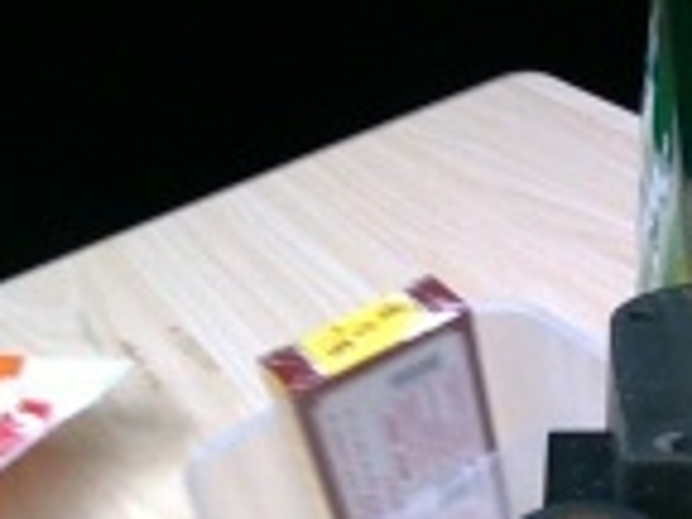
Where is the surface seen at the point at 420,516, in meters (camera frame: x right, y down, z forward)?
(0.024, 0.083, 0.338)

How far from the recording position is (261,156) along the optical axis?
1.029 meters

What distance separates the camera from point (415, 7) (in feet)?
3.467

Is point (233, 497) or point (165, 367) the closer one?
point (233, 497)

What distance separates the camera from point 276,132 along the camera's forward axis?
1028 millimetres

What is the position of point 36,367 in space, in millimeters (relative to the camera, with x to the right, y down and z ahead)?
(-131, 48, 499)

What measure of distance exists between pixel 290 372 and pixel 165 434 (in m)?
0.207

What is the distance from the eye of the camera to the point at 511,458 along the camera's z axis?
0.349m

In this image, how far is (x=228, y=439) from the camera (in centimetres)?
34.2

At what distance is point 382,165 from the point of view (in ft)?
2.186

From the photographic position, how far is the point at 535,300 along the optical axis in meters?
0.515

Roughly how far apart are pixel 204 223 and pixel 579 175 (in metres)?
0.224

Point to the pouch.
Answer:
(670, 79)

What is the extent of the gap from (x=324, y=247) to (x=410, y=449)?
0.932ft

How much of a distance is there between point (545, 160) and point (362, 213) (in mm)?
114

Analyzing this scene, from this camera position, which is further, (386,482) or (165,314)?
(165,314)

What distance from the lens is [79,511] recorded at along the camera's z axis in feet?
1.535

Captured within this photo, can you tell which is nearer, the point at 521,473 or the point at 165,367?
the point at 521,473
